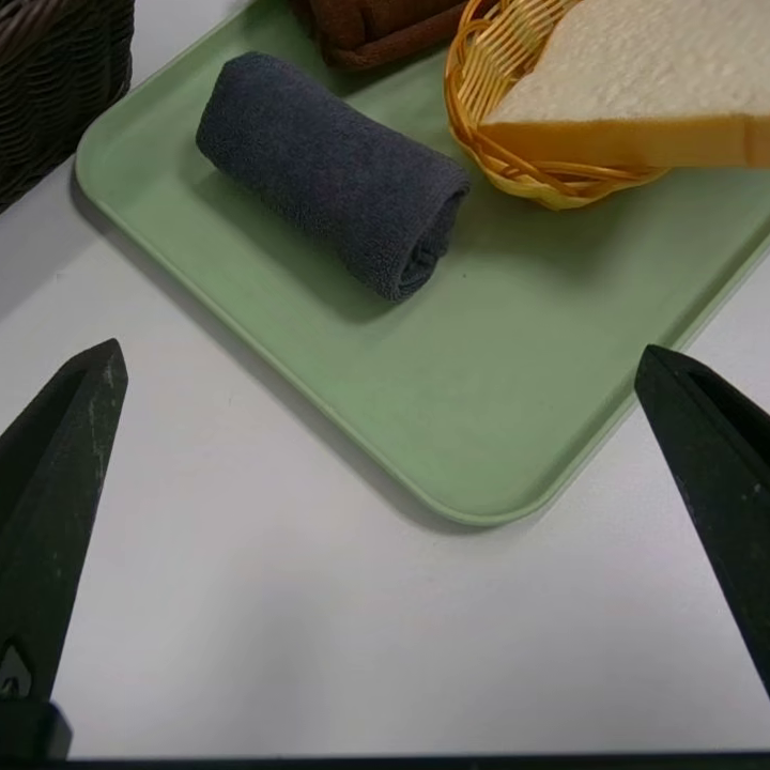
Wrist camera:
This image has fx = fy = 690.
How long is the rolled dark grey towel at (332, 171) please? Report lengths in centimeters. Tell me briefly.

The maximum extent of the rolled dark grey towel at (332, 171) is roughly 11.7 cm.

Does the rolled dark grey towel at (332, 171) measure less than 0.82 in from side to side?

No.

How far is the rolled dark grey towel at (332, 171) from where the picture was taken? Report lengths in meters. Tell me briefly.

The rolled dark grey towel at (332, 171) has a depth from the camera of 0.266 m.

